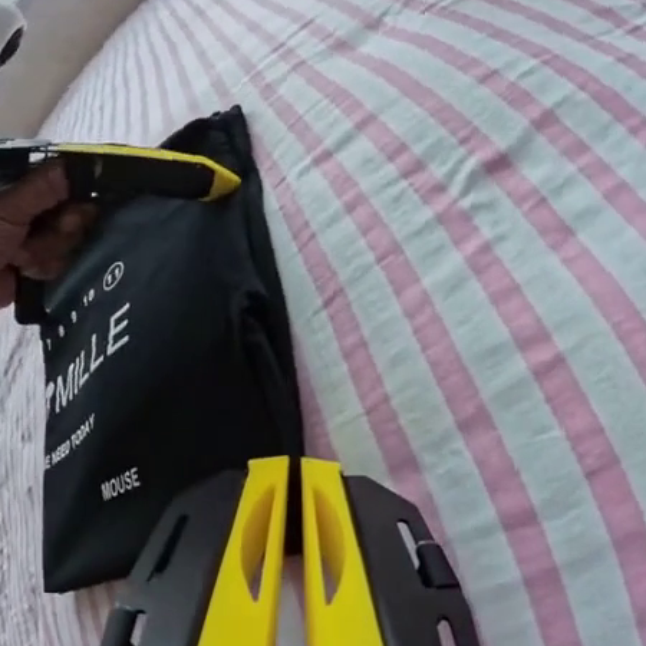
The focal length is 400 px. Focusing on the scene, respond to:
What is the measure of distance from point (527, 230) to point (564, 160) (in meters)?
0.053

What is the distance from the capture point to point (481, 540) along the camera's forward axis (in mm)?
156

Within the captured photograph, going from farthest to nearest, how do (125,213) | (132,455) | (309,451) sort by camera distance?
(125,213), (132,455), (309,451)

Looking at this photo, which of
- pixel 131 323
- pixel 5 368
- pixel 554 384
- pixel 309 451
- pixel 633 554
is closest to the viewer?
pixel 633 554

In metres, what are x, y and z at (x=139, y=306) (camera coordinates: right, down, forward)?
(-0.163, -0.022, 0.348)

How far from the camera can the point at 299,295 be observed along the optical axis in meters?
0.269

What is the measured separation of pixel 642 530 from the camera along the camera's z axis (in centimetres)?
12.0

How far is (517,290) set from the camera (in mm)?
192

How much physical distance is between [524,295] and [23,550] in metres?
0.666

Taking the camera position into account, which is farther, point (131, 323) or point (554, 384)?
point (131, 323)

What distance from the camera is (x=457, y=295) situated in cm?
20.8

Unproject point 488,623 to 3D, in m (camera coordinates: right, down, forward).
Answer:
(0.080, 0.127, 0.137)

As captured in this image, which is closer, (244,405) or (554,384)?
(554,384)

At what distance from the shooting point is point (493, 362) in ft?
0.606

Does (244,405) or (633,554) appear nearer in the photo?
(633,554)

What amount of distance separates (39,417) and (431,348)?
1.699 ft

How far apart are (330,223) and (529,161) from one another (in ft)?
0.423

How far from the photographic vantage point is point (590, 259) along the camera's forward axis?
179mm

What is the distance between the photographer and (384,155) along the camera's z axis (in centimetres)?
27.3

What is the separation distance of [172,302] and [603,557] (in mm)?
327

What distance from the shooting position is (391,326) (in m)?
0.222

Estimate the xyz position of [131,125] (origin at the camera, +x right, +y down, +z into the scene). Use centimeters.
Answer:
(-30.5, -35.6, 62.4)

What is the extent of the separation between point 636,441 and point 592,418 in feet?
0.073
